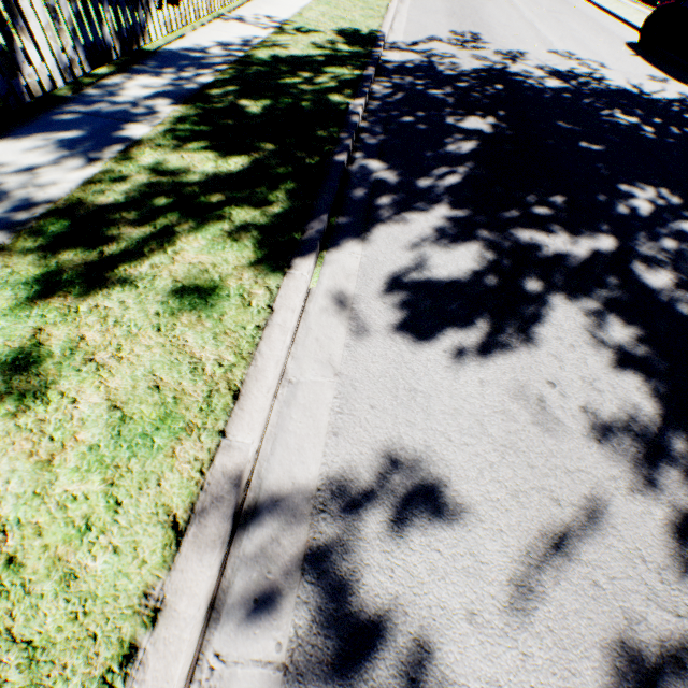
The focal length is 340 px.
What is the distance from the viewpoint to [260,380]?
1.99 meters

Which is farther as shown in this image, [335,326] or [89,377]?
[335,326]

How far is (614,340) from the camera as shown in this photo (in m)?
2.67

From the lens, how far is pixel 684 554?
1.78 metres

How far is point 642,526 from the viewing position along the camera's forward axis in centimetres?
184

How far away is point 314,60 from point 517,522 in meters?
7.08

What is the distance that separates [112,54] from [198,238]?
4374mm

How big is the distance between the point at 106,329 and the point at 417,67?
24.7ft

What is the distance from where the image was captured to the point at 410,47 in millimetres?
7477

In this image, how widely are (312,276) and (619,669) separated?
271 cm

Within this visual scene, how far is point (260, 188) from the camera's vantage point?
3217 mm

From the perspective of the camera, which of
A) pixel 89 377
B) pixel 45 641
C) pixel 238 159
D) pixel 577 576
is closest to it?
pixel 45 641

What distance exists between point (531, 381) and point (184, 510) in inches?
87.0

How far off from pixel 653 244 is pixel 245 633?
4792 millimetres

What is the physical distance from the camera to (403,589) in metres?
1.56

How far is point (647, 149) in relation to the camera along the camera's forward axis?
526cm

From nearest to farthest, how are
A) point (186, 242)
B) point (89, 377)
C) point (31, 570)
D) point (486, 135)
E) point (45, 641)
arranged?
point (45, 641) < point (31, 570) < point (89, 377) < point (186, 242) < point (486, 135)

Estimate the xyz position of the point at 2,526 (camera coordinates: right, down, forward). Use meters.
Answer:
(-1.43, 0.76, 1.44)

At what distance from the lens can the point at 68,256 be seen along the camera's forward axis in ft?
7.92

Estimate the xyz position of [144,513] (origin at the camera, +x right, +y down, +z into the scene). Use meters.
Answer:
(-0.88, 0.75, 1.52)

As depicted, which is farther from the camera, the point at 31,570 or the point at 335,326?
the point at 335,326

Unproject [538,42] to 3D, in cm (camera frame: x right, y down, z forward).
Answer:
(525, -816, 931)

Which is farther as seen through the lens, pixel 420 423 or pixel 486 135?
pixel 486 135
